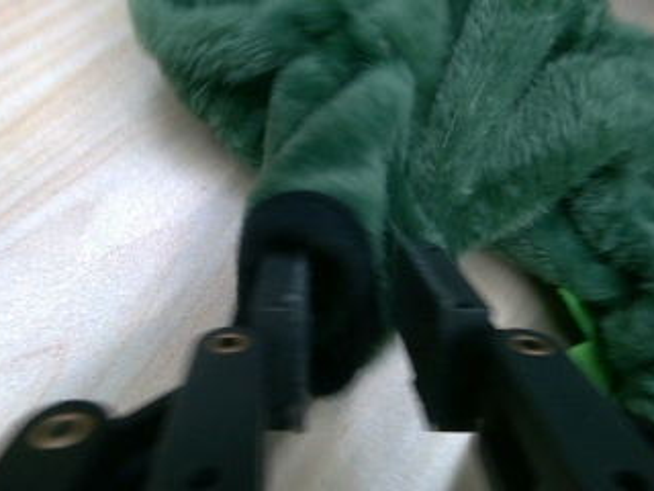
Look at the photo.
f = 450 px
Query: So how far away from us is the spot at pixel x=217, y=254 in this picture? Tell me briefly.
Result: 119mm, roughly.
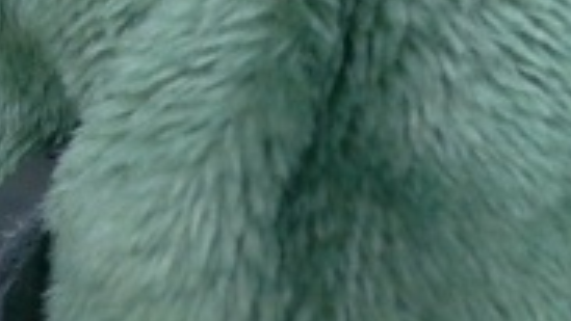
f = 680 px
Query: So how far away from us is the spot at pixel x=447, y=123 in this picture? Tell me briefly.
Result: 70mm, roughly.
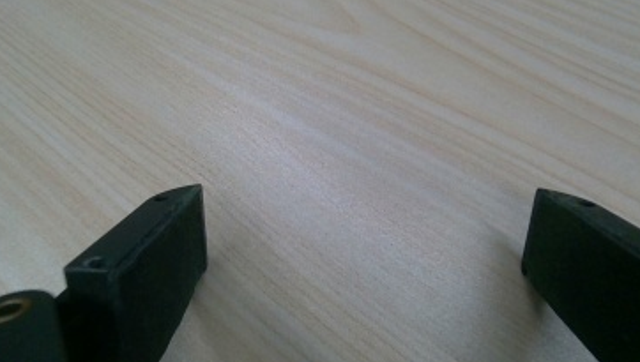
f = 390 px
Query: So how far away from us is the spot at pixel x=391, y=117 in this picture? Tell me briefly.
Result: 125mm, roughly.
